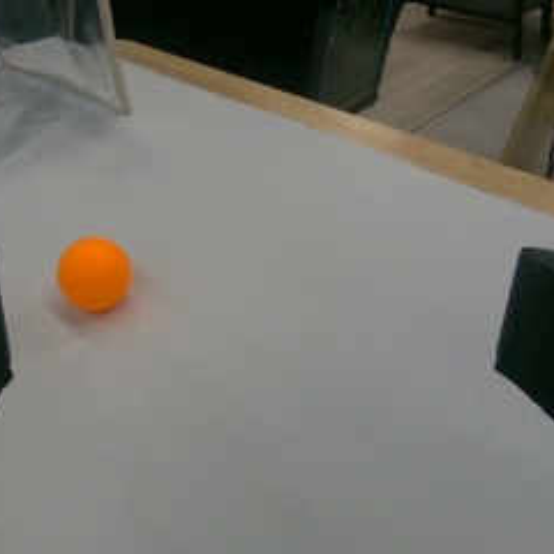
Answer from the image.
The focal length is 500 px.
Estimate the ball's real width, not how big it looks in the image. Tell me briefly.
0.040 m or so.
